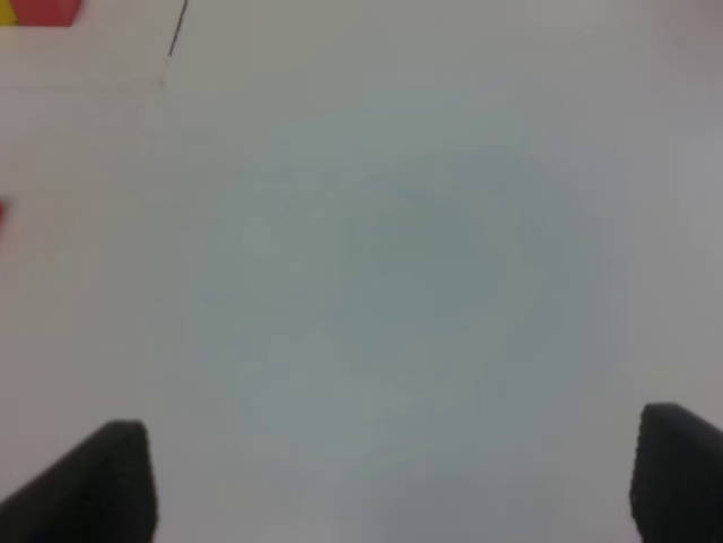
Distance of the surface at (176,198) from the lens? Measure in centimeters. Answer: 46.4 centimeters
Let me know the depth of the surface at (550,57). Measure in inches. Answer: 21.9 inches
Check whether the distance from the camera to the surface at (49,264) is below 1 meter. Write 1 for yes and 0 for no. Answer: 1
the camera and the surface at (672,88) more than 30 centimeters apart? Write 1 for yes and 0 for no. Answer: 1
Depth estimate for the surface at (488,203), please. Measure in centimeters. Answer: 46.4 centimeters
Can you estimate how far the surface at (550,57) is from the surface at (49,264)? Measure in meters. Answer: 0.404 meters
